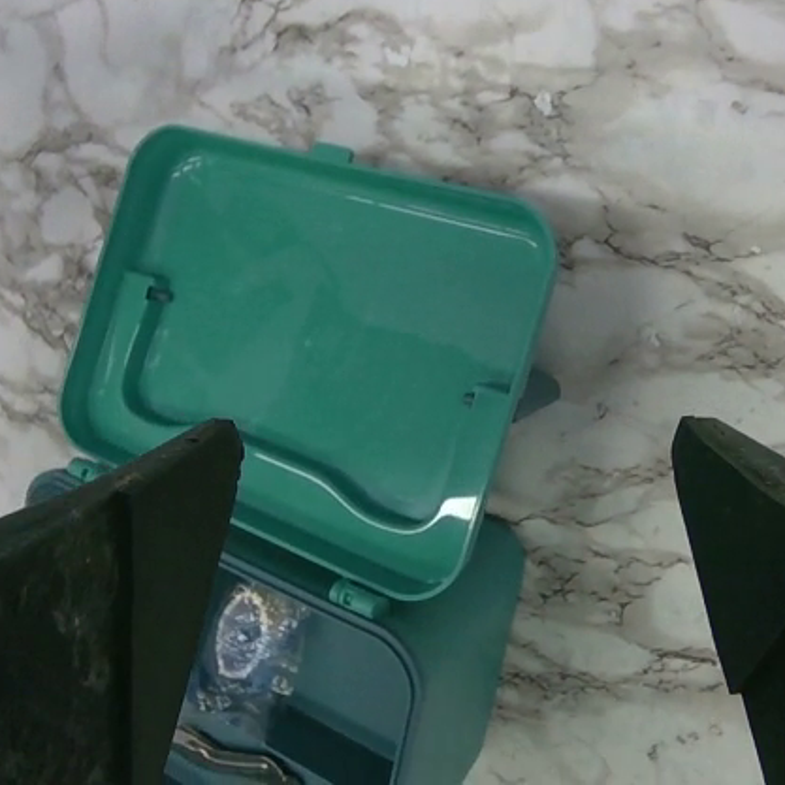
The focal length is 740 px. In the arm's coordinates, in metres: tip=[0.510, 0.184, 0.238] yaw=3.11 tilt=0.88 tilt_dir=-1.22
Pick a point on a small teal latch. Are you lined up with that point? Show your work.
Small teal latch: pixel (345, 595)
Where the gripper would land, going straight down: (660, 340)
Gap right in the image ≈ -0.092 m
Gap up in the image ≈ -0.089 m
Image right, in the arm's axes = (cos(yaw), sin(yaw)) = (cos(3.11), sin(3.11)) = (-1.000, 0.032)
Image up, in the arm's axes = (-sin(yaw), cos(yaw)) = (-0.032, -1.000)
Move = gap right * image right + gap up * image up = -0.092 * (-1.000, 0.032) + (-0.089) * (-0.032, -1.000) = (0.095, 0.086) m
New position = tip + move = (0.510, 0.184) + (0.095, 0.086) = (0.605, 0.270) m
Distance to move = sqrt(0.095^2 + 0.086^2) = 0.128 m
Lined up (within 0.02 m)? 0.128 >= 0.02, so no
